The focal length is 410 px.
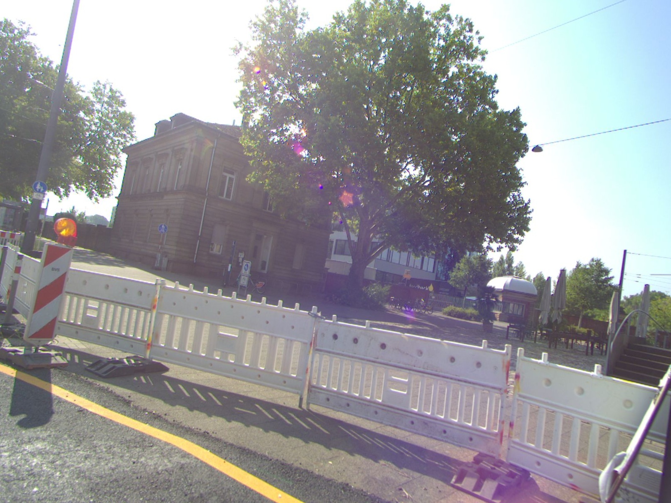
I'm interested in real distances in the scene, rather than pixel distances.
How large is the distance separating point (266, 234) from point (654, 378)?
28.6 m

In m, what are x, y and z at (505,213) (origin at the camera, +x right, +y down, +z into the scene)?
(12.60, -2.72, 30.09)

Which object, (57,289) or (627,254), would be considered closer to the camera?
(57,289)

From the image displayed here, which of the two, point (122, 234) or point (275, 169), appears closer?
point (275, 169)

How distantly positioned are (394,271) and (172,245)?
135 feet

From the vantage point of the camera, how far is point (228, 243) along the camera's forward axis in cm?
3052

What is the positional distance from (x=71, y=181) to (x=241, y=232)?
2432cm

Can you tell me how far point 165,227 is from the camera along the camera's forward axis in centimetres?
2799

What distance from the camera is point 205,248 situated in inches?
1157

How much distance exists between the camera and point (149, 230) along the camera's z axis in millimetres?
33387

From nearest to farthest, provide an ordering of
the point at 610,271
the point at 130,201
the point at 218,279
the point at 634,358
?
the point at 634,358 < the point at 218,279 < the point at 130,201 < the point at 610,271

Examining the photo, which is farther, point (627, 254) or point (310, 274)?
point (627, 254)

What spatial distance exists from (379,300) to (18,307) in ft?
79.8

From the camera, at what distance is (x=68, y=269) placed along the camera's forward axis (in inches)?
200

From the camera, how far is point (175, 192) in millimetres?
29498

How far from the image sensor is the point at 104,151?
144 ft

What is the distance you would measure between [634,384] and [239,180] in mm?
27087

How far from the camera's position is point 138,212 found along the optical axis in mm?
35235

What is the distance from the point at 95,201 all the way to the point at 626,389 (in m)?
51.5

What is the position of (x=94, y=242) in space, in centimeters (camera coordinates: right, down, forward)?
(-2484, -85, 4448)

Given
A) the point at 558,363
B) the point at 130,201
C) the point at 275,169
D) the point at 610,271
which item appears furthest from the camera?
the point at 610,271

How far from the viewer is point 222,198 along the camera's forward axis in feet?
98.7

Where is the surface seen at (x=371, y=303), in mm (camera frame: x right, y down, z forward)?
(2552, 3538, 29080)
